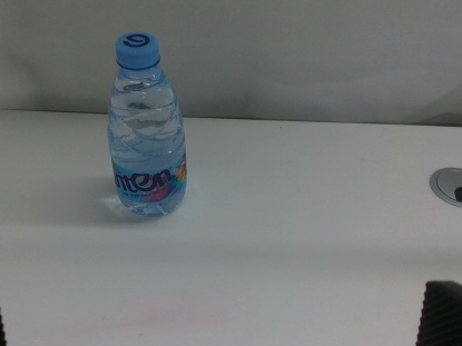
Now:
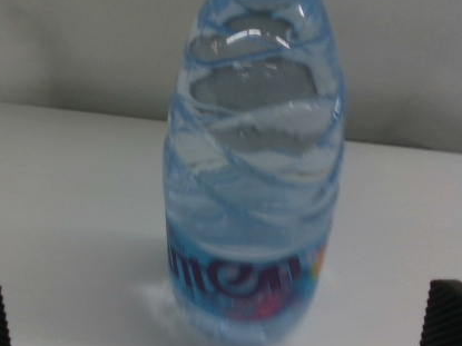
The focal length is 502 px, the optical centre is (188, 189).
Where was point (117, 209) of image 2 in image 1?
[86, 164]
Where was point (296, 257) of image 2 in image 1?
[167, 170]
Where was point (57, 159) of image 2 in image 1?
[47, 141]
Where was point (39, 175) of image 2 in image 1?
[39, 150]
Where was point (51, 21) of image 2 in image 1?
[35, 60]
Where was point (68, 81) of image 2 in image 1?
[46, 94]
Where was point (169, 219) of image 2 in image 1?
[113, 161]
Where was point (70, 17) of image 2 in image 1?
[46, 57]
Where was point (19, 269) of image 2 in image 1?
[39, 197]
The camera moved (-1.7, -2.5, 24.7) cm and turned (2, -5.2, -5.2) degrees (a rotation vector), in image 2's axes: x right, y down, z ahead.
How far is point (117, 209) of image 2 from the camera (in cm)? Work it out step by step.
Same point in image 1: (86, 164)
Lens distortion: small
With the camera's turn undone = (86, 164) rotated by (-2, 5.2, 5.2) degrees = (135, 175)
Disparity in y = 175 - 209 = -34 px
Pixels from centre = 175 - 189 = -14 px
Depth = (focal length * move down - pixels from centre * move ahead) / disparity = (502 * (-2.5) - (-14) * 24.7) / (-34) = (-1255 - (-345.8)) / (-34) = -909.2 / (-34) = 26.7 cm
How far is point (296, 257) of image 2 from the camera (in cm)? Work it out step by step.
Same point in image 1: (167, 170)
Lens distortion: small
With the camera's turn undone = (167, 170) rotated by (-2, 5.2, 5.2) degrees = (214, 188)
Disparity in x = 214 - 296 = -82 px
Pixels from centre = 214 - 188 = 26 px
Depth = (focal length * move right - pixels from centre * move ahead) / disparity = (502 * (-1.7) - 26 * 24.7) / (-82) = (-853.4 - 642.2) / (-82) = -1495.6 / (-82) = 18.2 cm
